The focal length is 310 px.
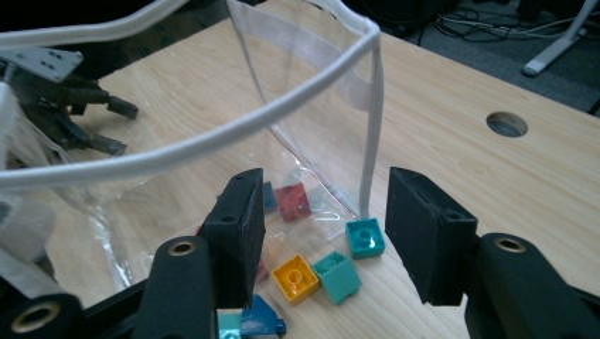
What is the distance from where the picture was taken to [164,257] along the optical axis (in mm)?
63

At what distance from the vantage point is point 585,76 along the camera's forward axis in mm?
1410

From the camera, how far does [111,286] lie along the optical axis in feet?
1.006

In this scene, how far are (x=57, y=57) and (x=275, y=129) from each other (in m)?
0.268

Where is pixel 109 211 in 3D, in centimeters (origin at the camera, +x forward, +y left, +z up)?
(36.4, 22.6, -5.0)

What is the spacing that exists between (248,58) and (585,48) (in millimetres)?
1979

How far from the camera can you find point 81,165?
0.118m

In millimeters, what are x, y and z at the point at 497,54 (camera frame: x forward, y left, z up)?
(1569, -1019, 595)

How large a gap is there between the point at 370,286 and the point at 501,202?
17.6cm

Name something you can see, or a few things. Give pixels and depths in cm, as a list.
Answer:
- blue brick [258,318]: 25.0 cm
- red brick [293,202]: 32.6 cm

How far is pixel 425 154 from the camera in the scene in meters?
0.380

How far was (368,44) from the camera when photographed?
6.58 inches

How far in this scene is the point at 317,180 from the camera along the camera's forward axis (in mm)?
369

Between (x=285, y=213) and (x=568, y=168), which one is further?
(x=568, y=168)

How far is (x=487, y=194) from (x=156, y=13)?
36.3cm

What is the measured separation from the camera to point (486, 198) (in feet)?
1.106

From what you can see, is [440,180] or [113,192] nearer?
[440,180]

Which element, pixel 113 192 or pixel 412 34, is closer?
pixel 113 192
